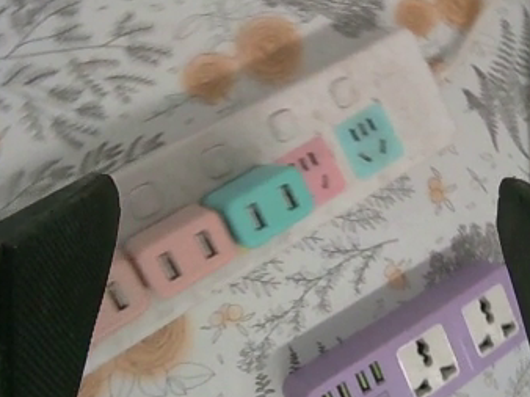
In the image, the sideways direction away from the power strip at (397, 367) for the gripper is left.
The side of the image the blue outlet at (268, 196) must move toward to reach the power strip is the right.
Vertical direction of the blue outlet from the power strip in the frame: up
